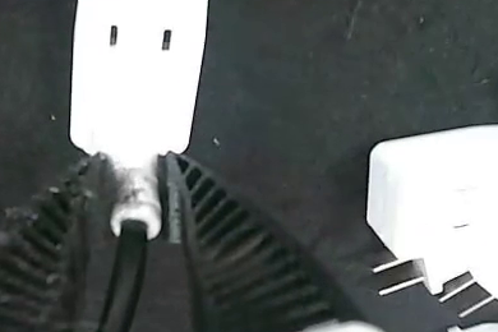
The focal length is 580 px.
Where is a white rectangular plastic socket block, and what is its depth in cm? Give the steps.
Location: (142, 14)
Edges: (74, 32), (204, 45)
Apparent size = sqrt((204 - 74)**2 + (45 - 32)**2) = 131 px
Actual size ~ 3.1 cm
Distance = focal length * actual size / apparent size = 580 * 3.1 / 131 = 13.7 cm
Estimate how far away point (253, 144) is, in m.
0.169
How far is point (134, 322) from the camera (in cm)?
19.6
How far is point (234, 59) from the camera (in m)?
0.157
